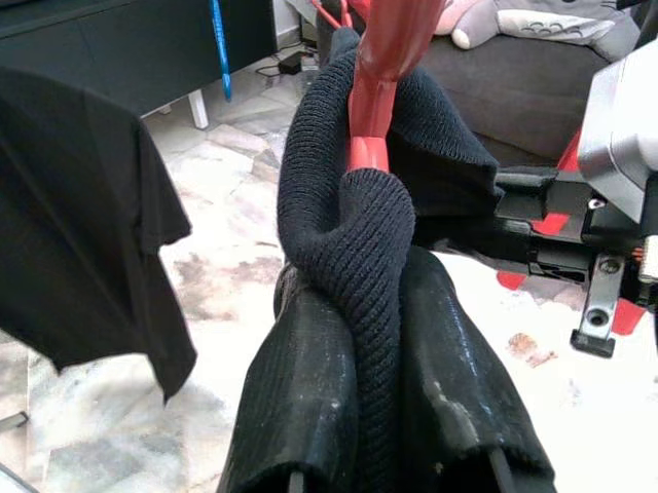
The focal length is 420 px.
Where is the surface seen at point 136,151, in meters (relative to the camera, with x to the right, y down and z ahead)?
(-0.224, -0.113, 0.480)

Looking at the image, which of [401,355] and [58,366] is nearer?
[401,355]

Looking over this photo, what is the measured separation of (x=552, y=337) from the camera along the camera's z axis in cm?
103.9

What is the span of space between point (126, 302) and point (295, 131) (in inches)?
24.63

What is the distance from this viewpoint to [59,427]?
0.887 metres

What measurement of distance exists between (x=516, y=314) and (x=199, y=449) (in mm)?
820

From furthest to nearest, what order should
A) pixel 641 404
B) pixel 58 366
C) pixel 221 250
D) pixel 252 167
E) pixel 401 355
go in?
1. pixel 252 167
2. pixel 221 250
3. pixel 641 404
4. pixel 58 366
5. pixel 401 355

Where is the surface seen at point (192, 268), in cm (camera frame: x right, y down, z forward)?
(-39.1, 5.5, 118.8)

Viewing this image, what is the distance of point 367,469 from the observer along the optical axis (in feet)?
0.205

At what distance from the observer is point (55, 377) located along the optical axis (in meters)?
0.961

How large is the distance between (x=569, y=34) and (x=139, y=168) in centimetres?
122.9

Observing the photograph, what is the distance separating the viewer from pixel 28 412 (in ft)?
2.971

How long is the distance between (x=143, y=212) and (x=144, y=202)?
0.046 ft

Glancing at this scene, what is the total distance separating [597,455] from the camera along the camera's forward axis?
0.878 metres

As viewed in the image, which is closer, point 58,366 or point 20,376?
point 58,366

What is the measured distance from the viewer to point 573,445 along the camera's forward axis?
89.0cm

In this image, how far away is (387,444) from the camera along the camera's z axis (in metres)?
0.063

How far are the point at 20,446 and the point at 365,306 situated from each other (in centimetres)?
109.8

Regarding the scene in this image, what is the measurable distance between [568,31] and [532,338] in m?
0.861

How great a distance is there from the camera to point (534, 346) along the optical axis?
1.021m

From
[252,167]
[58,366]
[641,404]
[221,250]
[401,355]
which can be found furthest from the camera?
[252,167]

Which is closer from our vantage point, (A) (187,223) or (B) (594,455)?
(A) (187,223)

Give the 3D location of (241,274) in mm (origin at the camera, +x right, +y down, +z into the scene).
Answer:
(-250, 71, 1170)
